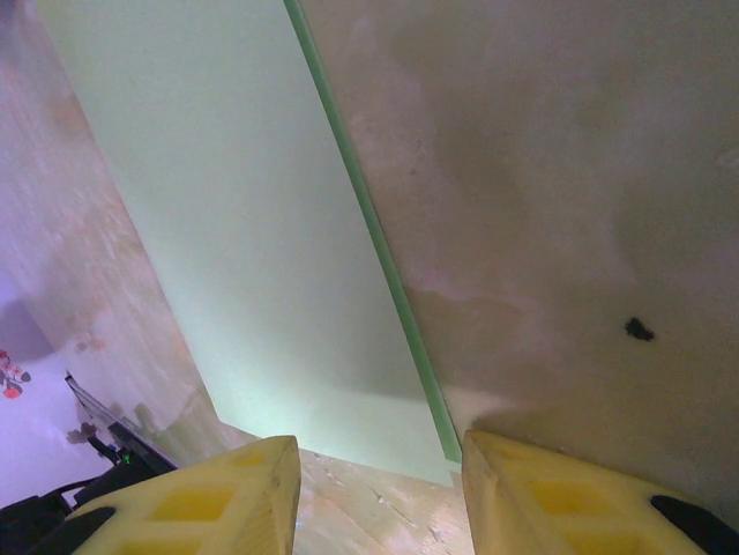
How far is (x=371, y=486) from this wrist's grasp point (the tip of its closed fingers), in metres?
0.05

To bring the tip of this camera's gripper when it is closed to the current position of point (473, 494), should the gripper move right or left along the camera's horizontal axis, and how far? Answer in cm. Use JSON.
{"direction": "right", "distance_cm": 1.7}

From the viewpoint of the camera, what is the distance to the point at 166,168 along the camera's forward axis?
124 millimetres

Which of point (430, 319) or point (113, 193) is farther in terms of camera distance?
point (113, 193)

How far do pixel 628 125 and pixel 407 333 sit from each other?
0.178 feet

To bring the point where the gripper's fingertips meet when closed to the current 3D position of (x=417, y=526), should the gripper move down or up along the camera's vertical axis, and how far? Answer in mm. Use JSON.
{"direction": "down", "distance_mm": 35}

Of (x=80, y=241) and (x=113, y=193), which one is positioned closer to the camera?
(x=113, y=193)

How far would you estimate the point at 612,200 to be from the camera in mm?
53

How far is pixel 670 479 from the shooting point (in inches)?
2.61

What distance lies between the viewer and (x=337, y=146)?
0.08m

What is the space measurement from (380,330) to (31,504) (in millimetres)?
450

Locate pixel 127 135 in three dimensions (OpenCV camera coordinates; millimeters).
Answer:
(-72, -42, 130)

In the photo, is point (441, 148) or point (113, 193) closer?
point (441, 148)

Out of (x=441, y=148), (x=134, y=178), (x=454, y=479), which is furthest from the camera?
(x=134, y=178)

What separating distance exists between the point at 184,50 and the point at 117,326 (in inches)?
8.48

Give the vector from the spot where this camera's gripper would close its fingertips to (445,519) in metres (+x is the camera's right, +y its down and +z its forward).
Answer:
(0.017, 0.026, 0.023)

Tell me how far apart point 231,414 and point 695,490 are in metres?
0.17

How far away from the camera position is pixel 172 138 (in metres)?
0.11

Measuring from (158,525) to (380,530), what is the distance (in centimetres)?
10.6

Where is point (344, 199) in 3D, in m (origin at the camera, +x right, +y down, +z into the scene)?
(-0.005, -0.015, 0.083)

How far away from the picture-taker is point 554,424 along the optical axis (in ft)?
0.25

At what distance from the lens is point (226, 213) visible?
11.4 cm

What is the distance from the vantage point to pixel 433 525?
0.12 metres

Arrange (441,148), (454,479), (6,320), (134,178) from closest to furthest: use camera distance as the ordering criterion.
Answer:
(441,148)
(454,479)
(134,178)
(6,320)

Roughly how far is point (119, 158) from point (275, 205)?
0.253ft

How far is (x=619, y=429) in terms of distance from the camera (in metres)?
0.07

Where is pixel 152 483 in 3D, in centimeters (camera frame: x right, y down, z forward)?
(-3.5, 3.3, 7.1)
